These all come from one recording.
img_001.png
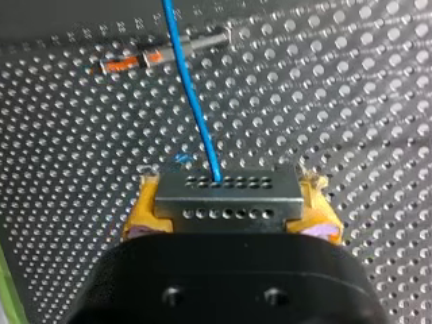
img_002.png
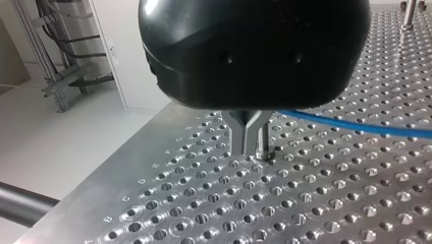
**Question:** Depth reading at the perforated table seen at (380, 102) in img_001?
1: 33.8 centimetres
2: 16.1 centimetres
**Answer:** 1

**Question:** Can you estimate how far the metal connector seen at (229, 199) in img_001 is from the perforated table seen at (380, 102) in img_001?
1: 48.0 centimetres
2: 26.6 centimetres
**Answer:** 2

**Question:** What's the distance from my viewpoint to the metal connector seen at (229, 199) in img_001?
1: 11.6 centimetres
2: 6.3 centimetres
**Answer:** 1

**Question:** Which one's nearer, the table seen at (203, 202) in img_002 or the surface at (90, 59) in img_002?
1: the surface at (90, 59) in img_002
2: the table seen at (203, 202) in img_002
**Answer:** 2

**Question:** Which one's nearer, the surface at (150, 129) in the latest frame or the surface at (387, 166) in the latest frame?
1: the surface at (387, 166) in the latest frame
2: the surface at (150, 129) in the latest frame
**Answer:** 1

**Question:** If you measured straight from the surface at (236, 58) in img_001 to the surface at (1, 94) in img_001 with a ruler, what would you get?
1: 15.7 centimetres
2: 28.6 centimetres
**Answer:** 2

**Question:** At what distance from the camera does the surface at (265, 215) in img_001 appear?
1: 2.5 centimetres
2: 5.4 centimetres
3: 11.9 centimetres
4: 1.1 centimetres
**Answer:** 3

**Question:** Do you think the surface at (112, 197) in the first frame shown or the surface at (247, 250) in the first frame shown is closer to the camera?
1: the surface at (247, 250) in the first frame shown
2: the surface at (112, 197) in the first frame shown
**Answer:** 1

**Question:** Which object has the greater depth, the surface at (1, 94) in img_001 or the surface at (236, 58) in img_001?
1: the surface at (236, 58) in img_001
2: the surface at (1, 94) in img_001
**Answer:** 2

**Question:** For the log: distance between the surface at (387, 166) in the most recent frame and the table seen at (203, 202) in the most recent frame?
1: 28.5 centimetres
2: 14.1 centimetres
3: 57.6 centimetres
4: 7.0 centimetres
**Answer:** 2

